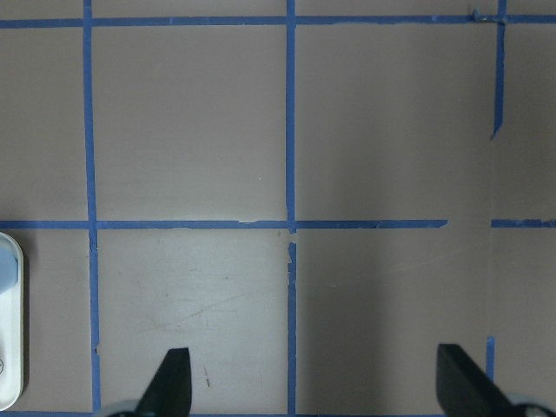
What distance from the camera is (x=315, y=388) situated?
1.612 feet

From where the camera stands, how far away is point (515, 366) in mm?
486

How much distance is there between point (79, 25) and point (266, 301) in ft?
1.293

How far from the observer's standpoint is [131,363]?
0.493 m

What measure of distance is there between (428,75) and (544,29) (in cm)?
14.3

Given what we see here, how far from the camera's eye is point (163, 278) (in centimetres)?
48.7

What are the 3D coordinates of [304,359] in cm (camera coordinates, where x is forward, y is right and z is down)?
(49.0, 2.9, 18.1)

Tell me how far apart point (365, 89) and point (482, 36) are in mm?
148

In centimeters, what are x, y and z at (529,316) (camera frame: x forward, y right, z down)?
(48.3, 29.9, 12.8)

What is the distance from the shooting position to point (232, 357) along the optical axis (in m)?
0.491

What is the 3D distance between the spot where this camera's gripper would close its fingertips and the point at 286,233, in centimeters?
32.3

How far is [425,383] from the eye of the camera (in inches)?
19.25

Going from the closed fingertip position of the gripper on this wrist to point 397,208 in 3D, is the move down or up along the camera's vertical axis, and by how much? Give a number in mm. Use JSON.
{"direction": "up", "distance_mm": 59}

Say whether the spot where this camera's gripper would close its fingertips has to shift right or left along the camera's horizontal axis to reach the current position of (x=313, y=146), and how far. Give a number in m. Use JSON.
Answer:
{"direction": "right", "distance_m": 0.026}

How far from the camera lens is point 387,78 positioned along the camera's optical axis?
471mm

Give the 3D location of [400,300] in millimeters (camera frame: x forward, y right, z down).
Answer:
(484, 144, 108)

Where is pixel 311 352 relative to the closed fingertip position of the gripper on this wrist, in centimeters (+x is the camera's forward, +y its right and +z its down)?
(32.9, 2.5, 11.5)

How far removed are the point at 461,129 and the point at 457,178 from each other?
0.058 meters

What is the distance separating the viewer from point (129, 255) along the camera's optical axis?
0.486 m

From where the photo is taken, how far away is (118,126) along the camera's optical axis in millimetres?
478

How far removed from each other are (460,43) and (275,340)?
413 mm

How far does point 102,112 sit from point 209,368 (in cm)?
33.4
